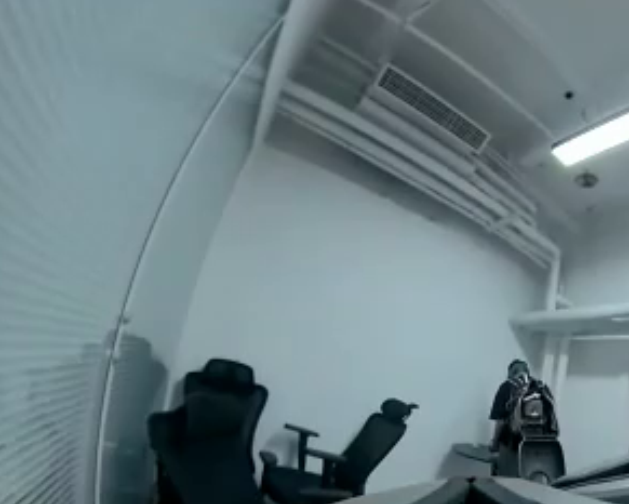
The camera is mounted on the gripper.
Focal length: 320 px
Camera distance of point [212, 327]? Use a full sentence.
=> The z-distance from the camera to point [212, 327] is 2.22 m.
Camera distance of point [571, 286]? Use a full sentence.
=> The z-distance from the camera to point [571, 286] is 2.50 m.
Camera distance of point [279, 293]? Use a full sentence.
=> The z-distance from the camera to point [279, 293] is 2.39 m.
Camera distance of point [483, 213]? Use a full sentence.
=> The z-distance from the camera to point [483, 213] is 2.59 m.
Camera distance of point [457, 228]? Use a full sentence.
=> The z-distance from the camera to point [457, 228] is 2.89 m.
